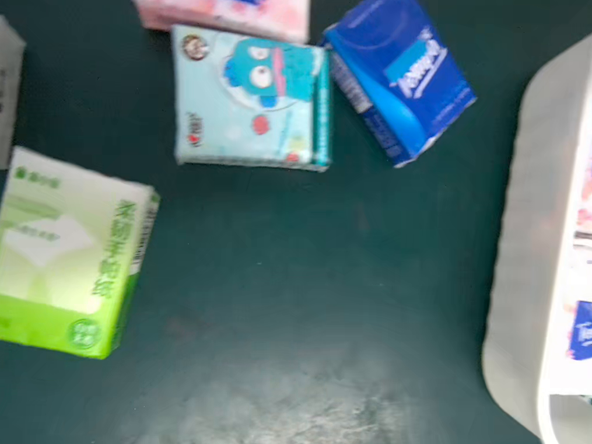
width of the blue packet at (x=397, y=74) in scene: 5.6 centimeters
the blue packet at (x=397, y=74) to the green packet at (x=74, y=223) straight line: 16.1 centimeters
